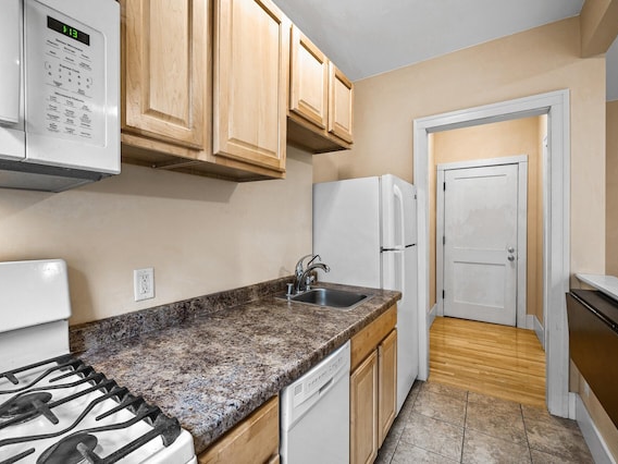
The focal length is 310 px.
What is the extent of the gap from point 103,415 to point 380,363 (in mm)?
1324

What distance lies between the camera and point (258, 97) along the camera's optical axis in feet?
4.19

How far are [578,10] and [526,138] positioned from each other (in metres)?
2.01

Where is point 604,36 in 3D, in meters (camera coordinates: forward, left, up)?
(1.81, -1.71, 1.13)

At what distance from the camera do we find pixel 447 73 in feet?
8.30

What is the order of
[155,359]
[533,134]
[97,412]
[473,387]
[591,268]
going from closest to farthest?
[97,412], [155,359], [591,268], [473,387], [533,134]

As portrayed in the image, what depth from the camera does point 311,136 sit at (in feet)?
6.03

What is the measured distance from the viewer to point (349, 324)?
1319 mm

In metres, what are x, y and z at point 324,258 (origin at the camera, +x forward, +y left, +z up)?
(2.29, -0.12, -0.20)

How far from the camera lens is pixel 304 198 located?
2228 millimetres

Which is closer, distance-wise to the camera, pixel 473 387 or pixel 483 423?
pixel 483 423

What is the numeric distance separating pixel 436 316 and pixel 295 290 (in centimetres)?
311

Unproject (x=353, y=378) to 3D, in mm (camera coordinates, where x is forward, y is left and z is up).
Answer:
(1330, -189, -632)

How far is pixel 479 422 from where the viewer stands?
2.06 meters

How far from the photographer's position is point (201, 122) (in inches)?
41.6

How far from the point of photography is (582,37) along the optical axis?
202cm

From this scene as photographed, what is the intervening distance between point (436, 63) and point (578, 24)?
880 mm

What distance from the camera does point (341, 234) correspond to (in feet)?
7.29

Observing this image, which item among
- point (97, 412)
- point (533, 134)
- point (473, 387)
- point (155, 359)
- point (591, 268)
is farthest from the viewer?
point (533, 134)

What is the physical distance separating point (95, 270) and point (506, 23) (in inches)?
113

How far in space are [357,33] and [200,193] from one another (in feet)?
5.60

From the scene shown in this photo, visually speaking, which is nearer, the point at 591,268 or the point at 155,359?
the point at 155,359

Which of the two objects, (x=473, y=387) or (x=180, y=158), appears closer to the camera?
(x=180, y=158)
